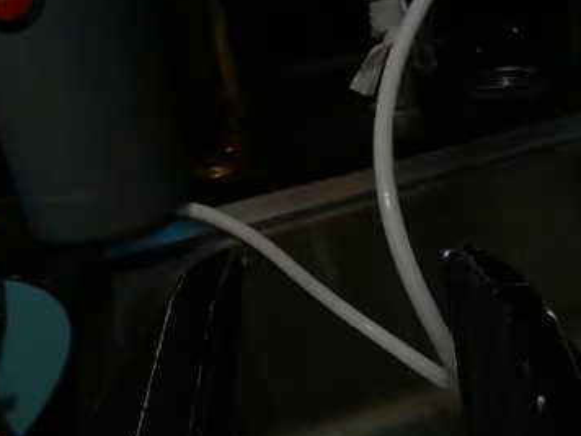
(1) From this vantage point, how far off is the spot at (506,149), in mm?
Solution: 493 millimetres.
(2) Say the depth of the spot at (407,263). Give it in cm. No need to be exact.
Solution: 34 centimetres.
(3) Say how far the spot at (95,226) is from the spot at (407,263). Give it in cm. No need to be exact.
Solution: 19 centimetres.
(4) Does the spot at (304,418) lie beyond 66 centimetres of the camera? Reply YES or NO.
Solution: NO.
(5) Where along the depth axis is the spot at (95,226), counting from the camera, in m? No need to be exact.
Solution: 0.40 metres.
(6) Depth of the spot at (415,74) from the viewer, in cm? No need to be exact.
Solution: 51 centimetres.
